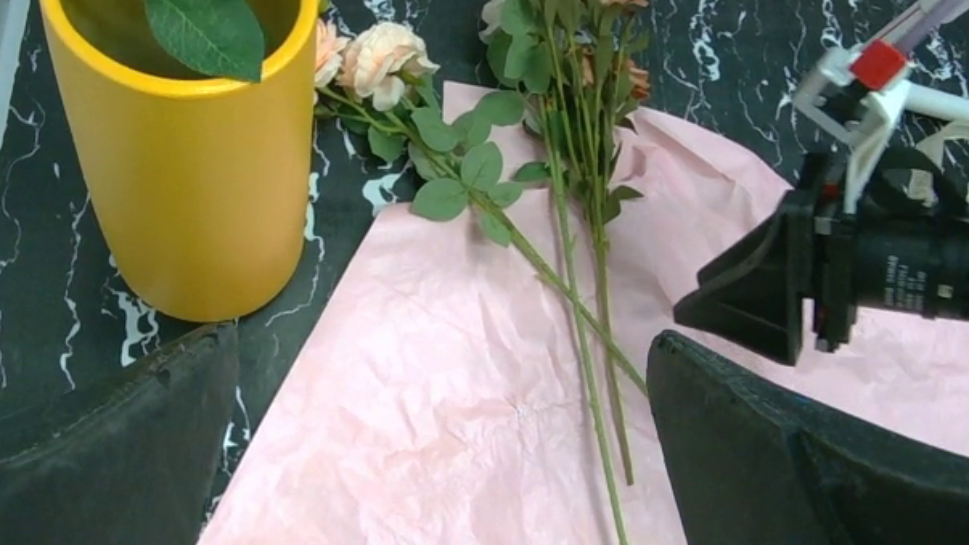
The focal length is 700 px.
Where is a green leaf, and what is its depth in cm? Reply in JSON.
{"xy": [204, 24], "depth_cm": 22.5}
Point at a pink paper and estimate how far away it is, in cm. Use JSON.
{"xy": [413, 516], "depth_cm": 45.0}
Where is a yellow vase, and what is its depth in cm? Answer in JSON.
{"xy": [190, 145], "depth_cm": 24.6}
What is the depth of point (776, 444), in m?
0.091
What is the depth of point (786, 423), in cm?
9.1
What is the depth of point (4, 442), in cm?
8.3
